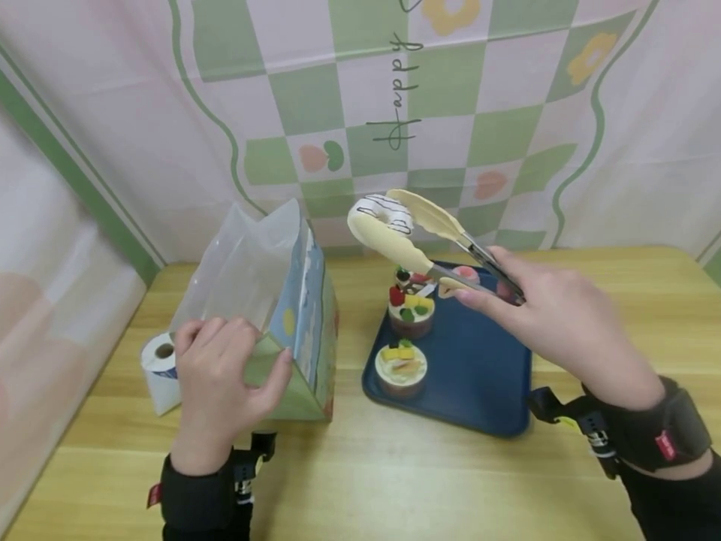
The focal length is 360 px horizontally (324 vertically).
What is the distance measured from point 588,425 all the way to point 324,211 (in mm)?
472

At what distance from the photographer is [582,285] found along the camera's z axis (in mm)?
309

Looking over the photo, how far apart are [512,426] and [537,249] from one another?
36.8 cm

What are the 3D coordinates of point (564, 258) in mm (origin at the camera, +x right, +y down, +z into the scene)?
(362, -23, 671)

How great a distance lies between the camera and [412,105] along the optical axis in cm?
46.4

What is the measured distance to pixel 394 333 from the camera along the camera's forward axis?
58.2 cm

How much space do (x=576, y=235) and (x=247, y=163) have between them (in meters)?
0.57

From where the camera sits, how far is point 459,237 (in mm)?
376

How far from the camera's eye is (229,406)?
278 millimetres

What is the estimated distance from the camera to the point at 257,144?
503mm

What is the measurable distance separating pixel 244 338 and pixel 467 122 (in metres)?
0.41

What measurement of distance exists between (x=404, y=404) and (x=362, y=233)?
0.29 m

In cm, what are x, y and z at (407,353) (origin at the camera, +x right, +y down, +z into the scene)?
(6.0, 12.1, 47.8)

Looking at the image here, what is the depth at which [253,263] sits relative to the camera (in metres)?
0.52

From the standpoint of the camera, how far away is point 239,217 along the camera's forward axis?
0.45 meters

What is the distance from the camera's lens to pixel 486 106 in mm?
461

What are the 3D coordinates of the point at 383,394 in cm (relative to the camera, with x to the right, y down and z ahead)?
(3.2, 19.5, 51.3)

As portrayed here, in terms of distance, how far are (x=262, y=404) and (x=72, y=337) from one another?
38.0 centimetres
